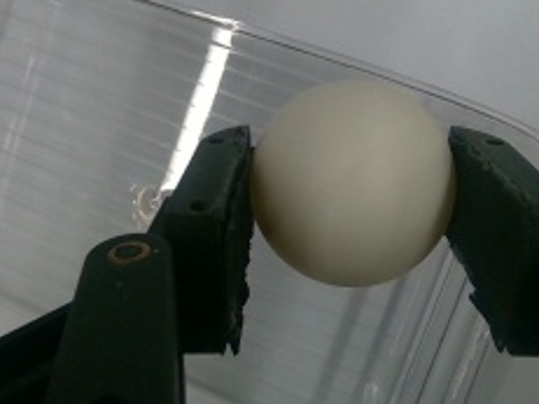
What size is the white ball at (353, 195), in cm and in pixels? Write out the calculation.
Physical span ≈ 3.5 cm
Endpoints: (353, 82), (353, 286)
Apparent span = 286 - 82 = 204 px
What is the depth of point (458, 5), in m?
0.209
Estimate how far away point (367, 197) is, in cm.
7.8
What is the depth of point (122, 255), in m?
0.066
